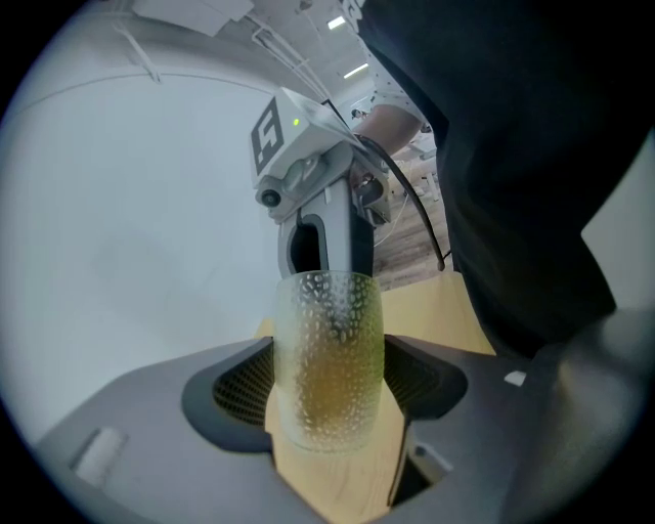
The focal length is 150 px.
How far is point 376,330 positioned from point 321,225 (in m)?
0.073

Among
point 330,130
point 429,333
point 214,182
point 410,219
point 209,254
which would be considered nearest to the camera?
point 330,130

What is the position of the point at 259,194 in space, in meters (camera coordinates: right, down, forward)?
(-0.058, -0.058, 0.120)

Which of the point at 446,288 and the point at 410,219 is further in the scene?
the point at 410,219

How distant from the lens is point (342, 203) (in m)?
0.093

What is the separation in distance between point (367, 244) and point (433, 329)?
212 mm

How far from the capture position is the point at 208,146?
522 mm

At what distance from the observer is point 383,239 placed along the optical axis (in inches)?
67.84

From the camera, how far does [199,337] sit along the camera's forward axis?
0.350 metres

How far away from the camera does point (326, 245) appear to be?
0.322ft

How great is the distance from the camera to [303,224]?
12.6 centimetres

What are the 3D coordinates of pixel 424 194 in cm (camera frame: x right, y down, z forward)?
(127.7, -88.8, 173.6)

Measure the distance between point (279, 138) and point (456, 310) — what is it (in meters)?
0.316

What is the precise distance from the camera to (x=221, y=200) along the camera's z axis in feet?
1.777

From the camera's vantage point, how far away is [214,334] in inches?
15.37

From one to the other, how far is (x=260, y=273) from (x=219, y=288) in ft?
0.588

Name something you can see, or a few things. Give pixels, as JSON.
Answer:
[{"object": "dimpled glass cup", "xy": [330, 339]}]

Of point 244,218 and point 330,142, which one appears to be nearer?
point 330,142
